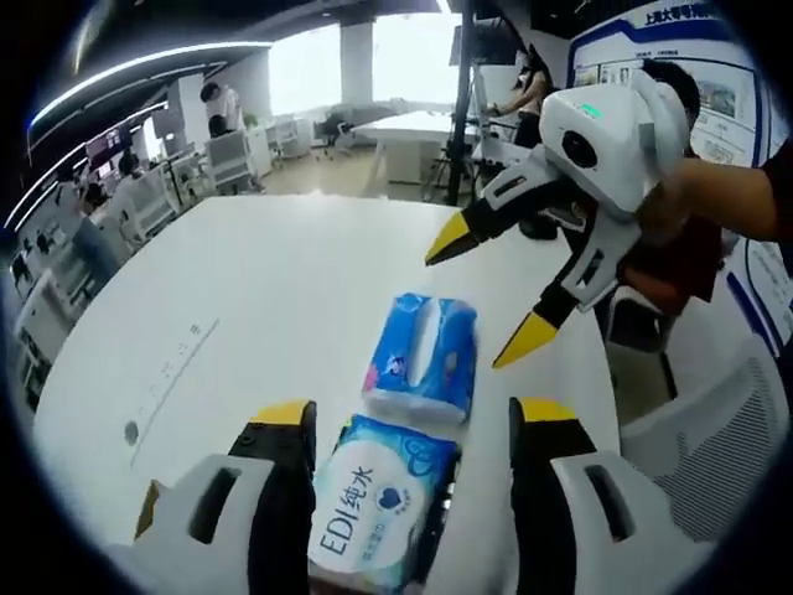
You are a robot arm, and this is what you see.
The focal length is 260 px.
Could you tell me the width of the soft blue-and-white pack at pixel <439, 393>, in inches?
It measures about 4.0 in.
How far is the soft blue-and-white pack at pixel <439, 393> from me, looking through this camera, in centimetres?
Depth: 21.0 cm.
